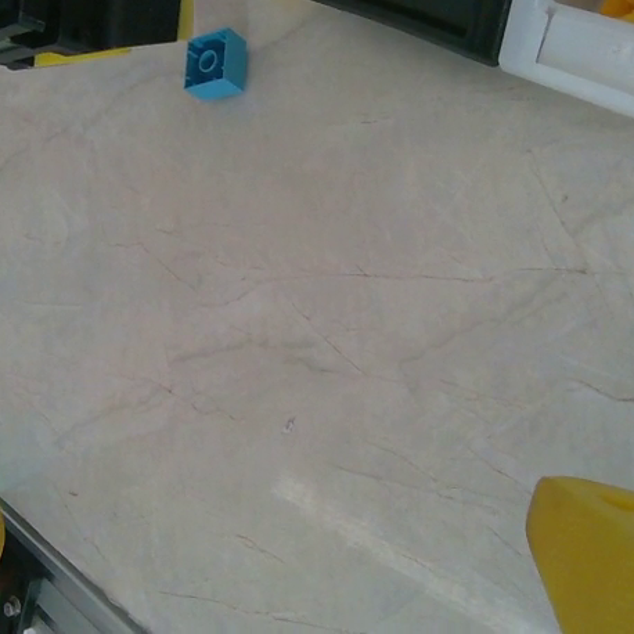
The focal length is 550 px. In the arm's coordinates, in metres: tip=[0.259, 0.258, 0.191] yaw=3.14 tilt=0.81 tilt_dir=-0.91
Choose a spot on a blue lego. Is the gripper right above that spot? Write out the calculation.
Blue lego: pixel (216, 67)
Spot straight below the gripper: (483, 430)
Offset right in the image: about -0.128 m
Offset up in the image: about 0.207 m
Image right, in the arm's axes = (cos(yaw), sin(yaw)) = (cos(3.14), sin(3.14)) = (-1.000, 0.002)
Image up, in the arm's axes = (-sin(yaw), cos(yaw)) = (-0.002, -1.000)
Move = offset right * image right + offset up * image up = -0.128 * (-1.000, 0.002) + 0.207 * (-0.002, -1.000) = (0.128, -0.207) m
Target = tip + move = (0.259, 0.258) + (0.128, -0.207) = (0.387, 0.051) m
Length of the move = sqrt(0.128^2 + (-0.207)^2) = 0.243 m
Lined up (within 0.02 m)? 0.243 >= 0.02, so no
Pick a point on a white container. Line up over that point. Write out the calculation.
White container: pixel (605, 53)
Spot straight below the gripper: (483, 430)
Offset right in the image: about 0.059 m
Offset up in the image: about 0.131 m
Image right, in the arm's axes = (cos(yaw), sin(yaw)) = (cos(3.14), sin(3.14)) = (-1.000, 0.002)
Image up, in the arm's axes = (-sin(yaw), cos(yaw)) = (-0.002, -1.000)
Move = offset right * image right + offset up * image up = 0.059 * (-1.000, 0.002) + 0.131 * (-0.002, -1.000) = (-0.059, -0.131) m
Target = tip + move = (0.259, 0.258) + (-0.059, -0.131) = (0.200, 0.127) m
Length of the move = sqrt((-0.059)^2 + (-0.131)^2) = 0.144 m
Lined up to begin with (within 0.02 m)? 0.144 >= 0.02, so no
